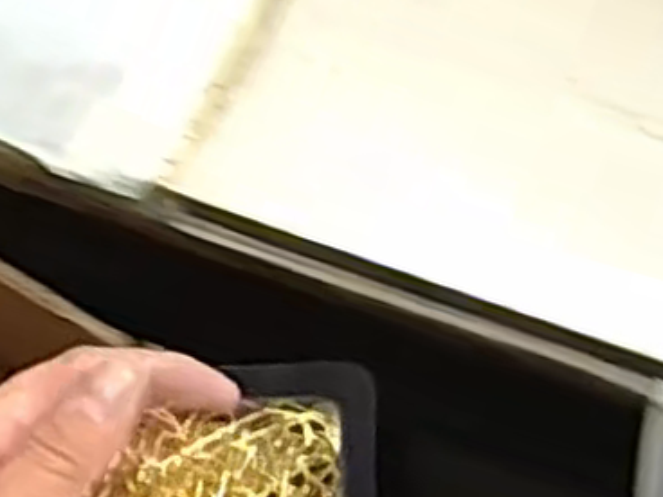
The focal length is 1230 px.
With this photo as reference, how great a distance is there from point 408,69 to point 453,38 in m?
0.022

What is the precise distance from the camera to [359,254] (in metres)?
0.462

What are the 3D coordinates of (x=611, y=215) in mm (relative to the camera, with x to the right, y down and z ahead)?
(104, -12, 453)

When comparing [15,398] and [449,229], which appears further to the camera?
[449,229]

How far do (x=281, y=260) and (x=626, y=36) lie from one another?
6.31 inches

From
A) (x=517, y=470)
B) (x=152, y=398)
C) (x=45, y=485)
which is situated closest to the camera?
(x=45, y=485)

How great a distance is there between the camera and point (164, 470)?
33.1cm

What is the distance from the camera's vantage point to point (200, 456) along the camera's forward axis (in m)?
0.332

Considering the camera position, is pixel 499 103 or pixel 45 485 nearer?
pixel 45 485

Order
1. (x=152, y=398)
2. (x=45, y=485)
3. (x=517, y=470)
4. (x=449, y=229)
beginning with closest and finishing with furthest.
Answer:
(x=45, y=485), (x=152, y=398), (x=449, y=229), (x=517, y=470)

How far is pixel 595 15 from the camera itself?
0.482 m

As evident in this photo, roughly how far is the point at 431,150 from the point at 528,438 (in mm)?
380

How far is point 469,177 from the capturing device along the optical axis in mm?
465

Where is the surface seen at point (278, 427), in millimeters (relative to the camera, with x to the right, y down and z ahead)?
(-14, 49, 335)

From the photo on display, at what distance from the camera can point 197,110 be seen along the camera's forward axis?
471 millimetres

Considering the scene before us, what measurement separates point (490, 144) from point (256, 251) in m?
0.098

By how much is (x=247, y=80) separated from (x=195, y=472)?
0.632ft

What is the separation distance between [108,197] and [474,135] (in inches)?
5.57

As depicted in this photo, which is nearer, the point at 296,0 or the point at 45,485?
the point at 45,485

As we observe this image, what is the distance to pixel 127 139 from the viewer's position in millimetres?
470

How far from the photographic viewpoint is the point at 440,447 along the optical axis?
82.3 cm

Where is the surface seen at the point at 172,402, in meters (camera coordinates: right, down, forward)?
(-0.044, 0.042, 0.340)

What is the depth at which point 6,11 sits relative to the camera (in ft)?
1.605
